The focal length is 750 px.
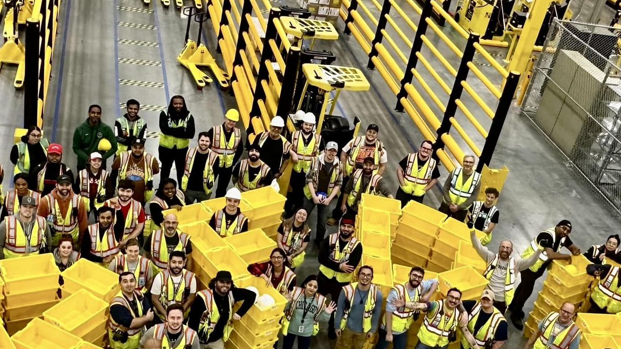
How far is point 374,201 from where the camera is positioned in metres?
9.90

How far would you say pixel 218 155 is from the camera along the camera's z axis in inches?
389

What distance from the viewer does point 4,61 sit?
13795mm

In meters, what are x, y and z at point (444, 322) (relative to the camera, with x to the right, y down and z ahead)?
(1.38, 1.53, 7.70)

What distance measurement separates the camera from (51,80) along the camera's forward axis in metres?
13.9

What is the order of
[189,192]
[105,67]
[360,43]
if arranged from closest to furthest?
1. [189,192]
2. [105,67]
3. [360,43]

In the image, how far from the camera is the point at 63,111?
12.8m

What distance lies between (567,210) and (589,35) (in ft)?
15.8

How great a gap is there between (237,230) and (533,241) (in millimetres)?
3693

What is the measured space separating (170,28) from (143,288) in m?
11.0

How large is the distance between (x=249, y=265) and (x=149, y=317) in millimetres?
1608

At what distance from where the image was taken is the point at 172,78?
14.7m

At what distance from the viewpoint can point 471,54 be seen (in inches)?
482

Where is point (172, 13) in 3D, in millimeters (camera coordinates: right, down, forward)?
(-3343, -3904, 18263)

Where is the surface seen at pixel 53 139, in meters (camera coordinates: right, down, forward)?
(-4.08, -0.55, 11.85)

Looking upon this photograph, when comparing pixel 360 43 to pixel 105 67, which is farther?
pixel 360 43

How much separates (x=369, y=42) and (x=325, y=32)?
16.1 ft

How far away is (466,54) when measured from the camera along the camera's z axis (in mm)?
12290

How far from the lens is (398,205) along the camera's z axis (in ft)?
32.4

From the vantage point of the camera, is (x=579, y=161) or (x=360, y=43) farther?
(x=360, y=43)

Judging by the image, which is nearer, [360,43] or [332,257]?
[332,257]

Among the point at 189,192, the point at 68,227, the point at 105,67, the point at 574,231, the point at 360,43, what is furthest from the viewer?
the point at 360,43

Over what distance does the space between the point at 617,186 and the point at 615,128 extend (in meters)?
1.03
